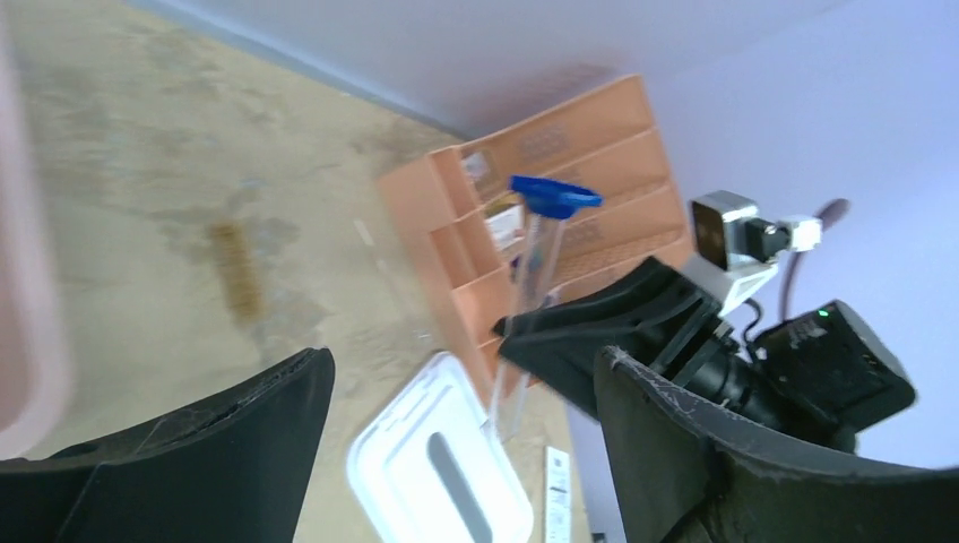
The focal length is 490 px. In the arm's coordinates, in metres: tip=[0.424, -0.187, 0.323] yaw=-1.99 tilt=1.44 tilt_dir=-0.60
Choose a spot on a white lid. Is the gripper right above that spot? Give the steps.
White lid: pixel (434, 481)
Spot straight below the gripper: (75, 453)
Error right in the image ≈ 0.331 m
Error up in the image ≈ 0.015 m (as if seen from straight overhead; perspective puts the point's pixel below the landing spot)
Image right, in the arm's axes = (cos(yaw), sin(yaw)) = (cos(-1.99), sin(-1.99)) = (-0.407, -0.913)
Image up, in the arm's axes = (-sin(yaw), cos(yaw)) = (0.913, -0.407)
Move = error right × image right + error up × image up = 0.331 × (-0.407, -0.913) + 0.015 × (0.913, -0.407) = (-0.121, -0.308) m
Target = tip + move = (0.424, -0.187) + (-0.121, -0.308) = (0.303, -0.495) m
Length of the move = √((-0.121)² + (-0.308)²) = 0.331 m
Lined up (within 0.02 m)? 0.331 ≥ 0.02, so no
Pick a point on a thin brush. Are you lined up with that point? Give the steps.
Thin brush: pixel (231, 246)
Spot straight below the gripper: (75, 453)
Error right in the image ≈ 0.050 m
Error up in the image ≈ 0.178 m
Image right, in the arm's axes = (cos(yaw), sin(yaw)) = (cos(-1.99), sin(-1.99)) = (-0.407, -0.913)
Image up, in the arm's axes = (-sin(yaw), cos(yaw)) = (0.913, -0.407)
Move = error right × image right + error up × image up = 0.050 × (-0.407, -0.913) + 0.178 × (0.913, -0.407) = (0.142, -0.118) m
Target = tip + move = (0.424, -0.187) + (0.142, -0.118) = (0.566, -0.305) m
Length of the move = √(0.142² + (-0.118)²) = 0.185 m
Lined up (within 0.02 m)? 0.185 ≥ 0.02, so no
